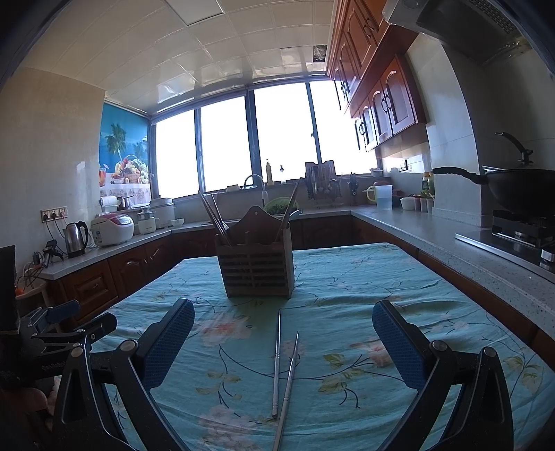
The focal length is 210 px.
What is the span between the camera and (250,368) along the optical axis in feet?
0.71

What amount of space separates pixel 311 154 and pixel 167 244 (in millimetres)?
1789

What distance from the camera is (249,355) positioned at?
0.24m

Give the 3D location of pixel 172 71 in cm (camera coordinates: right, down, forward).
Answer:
(-104.9, -158.6, 137.6)

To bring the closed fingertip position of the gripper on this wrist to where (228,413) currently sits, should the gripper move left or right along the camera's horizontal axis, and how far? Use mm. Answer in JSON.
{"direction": "left", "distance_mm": 52}

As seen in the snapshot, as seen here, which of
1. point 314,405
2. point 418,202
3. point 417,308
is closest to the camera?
point 314,405

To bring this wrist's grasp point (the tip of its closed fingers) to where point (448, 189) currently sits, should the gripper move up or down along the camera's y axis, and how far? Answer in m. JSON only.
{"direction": "up", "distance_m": 0.255}

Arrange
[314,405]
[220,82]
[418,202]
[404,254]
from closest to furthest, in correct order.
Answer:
[314,405] → [404,254] → [418,202] → [220,82]

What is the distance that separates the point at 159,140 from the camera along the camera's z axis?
7.364 ft

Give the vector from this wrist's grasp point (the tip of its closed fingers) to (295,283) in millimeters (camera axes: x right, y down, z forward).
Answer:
(29, 63, 328)

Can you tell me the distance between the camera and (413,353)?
59 mm

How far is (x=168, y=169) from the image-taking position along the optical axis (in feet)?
7.68

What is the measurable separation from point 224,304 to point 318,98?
8.329ft

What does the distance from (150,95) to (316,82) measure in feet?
6.39

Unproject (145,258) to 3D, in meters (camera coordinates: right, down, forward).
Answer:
(-0.912, 0.144, 1.221)

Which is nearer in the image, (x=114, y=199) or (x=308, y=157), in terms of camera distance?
(x=114, y=199)

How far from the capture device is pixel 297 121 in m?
2.22

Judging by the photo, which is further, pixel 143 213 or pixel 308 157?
pixel 308 157

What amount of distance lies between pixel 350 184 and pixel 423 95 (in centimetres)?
138.3

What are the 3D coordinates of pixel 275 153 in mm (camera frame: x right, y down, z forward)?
(-70, -963, 2320)

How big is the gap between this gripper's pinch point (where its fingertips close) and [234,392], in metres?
0.15

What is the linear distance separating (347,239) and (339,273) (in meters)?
1.03

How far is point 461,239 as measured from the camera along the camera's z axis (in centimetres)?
39.7

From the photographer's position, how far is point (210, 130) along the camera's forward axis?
2.26 m

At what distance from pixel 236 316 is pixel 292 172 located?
2203 millimetres

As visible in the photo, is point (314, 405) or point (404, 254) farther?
point (404, 254)

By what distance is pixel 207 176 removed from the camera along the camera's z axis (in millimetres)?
2404
